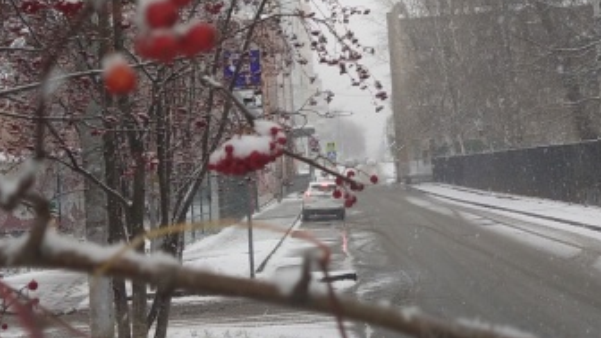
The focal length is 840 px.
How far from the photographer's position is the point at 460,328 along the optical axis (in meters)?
0.84

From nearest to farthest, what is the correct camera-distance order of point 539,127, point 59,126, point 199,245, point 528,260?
1. point 59,126
2. point 528,260
3. point 199,245
4. point 539,127

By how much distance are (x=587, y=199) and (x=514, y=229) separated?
620 centimetres

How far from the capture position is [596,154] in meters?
24.1

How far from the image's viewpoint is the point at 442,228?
72.2 ft

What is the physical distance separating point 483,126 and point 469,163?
2.07 metres

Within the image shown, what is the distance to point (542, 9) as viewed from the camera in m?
25.5

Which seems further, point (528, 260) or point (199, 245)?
point (199, 245)

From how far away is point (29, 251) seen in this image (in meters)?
0.86

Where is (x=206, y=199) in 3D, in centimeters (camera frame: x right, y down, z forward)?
(-267, 89, 2393)

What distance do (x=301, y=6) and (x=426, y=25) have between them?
115ft

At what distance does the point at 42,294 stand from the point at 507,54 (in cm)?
2481

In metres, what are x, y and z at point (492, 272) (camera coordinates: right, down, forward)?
(3.06, 1.66, 13.16)

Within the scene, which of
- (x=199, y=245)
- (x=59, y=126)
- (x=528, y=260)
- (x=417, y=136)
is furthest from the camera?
(x=417, y=136)

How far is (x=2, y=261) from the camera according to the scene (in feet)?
2.70

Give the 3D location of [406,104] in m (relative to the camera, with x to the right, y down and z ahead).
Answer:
(7.01, -4.18, 55.12)

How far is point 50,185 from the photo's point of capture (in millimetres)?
15527

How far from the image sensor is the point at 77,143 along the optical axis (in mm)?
9274

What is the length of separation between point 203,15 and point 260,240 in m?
14.9

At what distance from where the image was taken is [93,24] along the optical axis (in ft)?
16.5

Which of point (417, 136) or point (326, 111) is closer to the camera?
point (326, 111)

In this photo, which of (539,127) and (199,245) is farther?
(539,127)

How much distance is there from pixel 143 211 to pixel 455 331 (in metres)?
4.92
